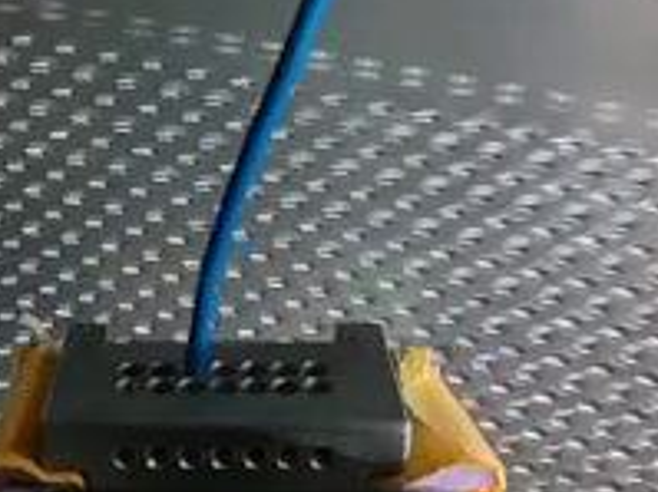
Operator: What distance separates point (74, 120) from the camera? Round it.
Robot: 18 in
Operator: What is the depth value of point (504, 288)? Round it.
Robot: 18 in
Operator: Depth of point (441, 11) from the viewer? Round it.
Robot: 16 in
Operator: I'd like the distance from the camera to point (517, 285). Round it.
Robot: 18 in
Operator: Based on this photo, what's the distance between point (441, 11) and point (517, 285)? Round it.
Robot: 5 in
